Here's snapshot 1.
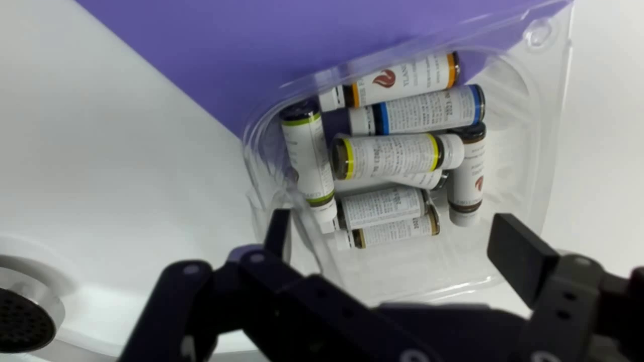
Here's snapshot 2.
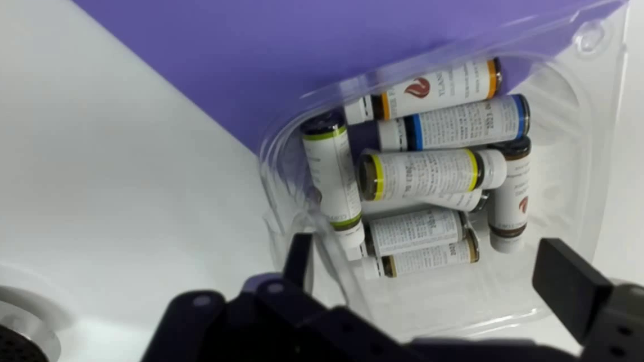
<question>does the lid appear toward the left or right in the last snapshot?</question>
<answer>Right.</answer>
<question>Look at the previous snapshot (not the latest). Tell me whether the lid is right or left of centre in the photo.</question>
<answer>Right.</answer>
